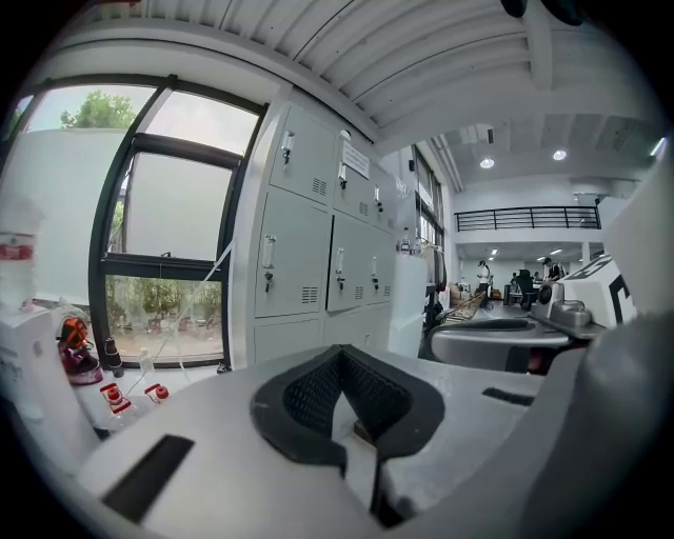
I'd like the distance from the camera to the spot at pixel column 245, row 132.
The depth is 96.6 centimeters.
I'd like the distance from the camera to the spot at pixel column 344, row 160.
The depth is 71.3 centimeters.
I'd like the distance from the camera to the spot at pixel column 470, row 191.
The depth is 496.0 centimeters.
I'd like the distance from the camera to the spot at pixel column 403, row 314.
The depth is 106.0 centimeters.
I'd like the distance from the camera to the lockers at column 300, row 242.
The depth is 57.4 centimeters.
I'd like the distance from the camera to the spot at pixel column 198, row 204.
The depth is 87.4 centimeters.
